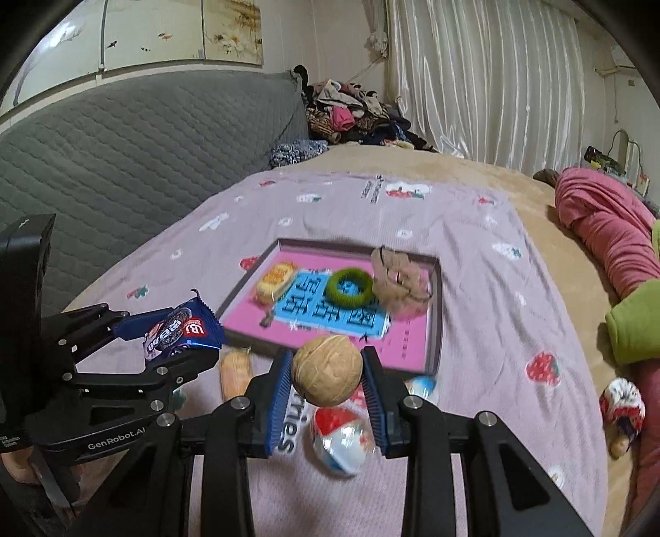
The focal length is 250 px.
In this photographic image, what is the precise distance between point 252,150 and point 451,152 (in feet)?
5.735

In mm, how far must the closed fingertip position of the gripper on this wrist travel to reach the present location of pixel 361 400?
160

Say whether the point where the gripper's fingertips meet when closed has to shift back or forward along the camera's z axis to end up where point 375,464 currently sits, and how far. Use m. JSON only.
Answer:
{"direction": "forward", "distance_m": 0.065}

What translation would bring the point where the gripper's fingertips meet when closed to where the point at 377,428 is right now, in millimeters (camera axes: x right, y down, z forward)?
(15, 10, -55)

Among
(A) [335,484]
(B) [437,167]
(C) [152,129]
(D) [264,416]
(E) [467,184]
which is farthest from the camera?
(B) [437,167]

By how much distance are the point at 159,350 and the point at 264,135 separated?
127.2 cm

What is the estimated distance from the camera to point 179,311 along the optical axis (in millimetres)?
170

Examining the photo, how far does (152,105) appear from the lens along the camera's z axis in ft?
1.714

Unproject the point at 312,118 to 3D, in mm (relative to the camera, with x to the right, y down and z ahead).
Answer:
(-103, -1191, 1490)

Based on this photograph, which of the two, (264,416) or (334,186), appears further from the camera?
(334,186)

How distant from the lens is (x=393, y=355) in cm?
29.8

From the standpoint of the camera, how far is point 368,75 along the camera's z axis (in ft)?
5.926

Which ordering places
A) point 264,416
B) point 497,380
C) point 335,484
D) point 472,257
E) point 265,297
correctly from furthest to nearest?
point 472,257, point 265,297, point 497,380, point 335,484, point 264,416

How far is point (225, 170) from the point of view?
0.914m

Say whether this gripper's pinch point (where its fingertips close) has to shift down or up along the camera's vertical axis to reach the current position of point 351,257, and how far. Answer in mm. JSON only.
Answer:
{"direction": "up", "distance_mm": 92}

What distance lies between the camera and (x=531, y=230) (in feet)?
1.724

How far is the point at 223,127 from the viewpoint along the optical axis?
850 millimetres

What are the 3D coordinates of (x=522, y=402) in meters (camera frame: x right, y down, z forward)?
(0.231, 0.134, 0.210)

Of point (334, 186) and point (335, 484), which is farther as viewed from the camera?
point (334, 186)

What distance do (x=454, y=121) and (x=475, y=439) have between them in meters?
2.547

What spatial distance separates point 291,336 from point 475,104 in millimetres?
2546

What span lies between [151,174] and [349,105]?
150.1 cm

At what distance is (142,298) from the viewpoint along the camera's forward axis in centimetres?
38.9

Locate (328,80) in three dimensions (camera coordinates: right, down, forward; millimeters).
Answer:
(11, -1630, 1491)

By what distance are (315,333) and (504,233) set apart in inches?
20.00

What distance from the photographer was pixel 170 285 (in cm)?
42.9

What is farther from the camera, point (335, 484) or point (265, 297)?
point (265, 297)
